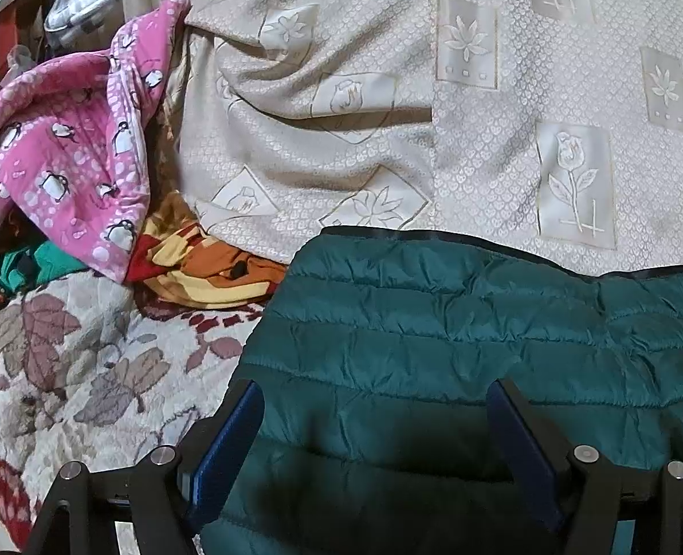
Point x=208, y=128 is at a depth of 53.0 cm.
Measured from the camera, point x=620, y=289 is 21.1 cm away.
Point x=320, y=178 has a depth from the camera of 45.1 cm.
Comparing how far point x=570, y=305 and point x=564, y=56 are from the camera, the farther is point x=564, y=56.
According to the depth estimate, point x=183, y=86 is 52.7 cm from the camera.
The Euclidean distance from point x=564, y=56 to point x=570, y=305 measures 40.5 cm.
